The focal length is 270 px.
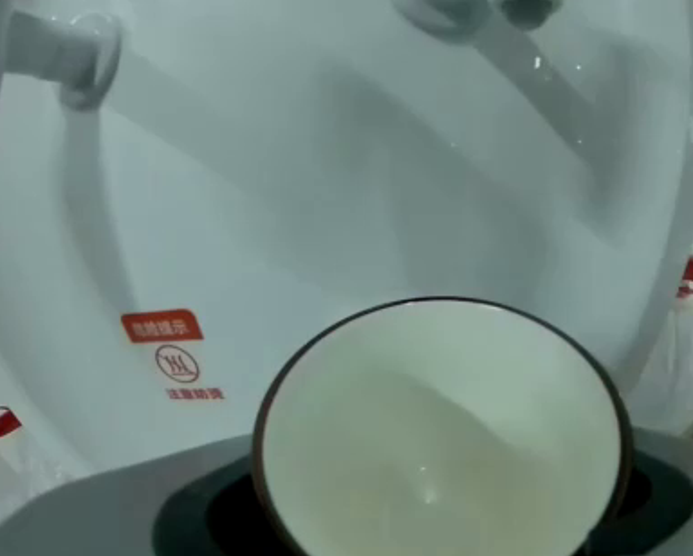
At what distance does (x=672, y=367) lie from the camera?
0.158 m

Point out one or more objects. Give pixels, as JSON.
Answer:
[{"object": "cup", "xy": [437, 448]}]

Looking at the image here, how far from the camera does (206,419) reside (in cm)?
11.7

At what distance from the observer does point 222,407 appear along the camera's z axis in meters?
0.114

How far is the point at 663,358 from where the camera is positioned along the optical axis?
0.168 m
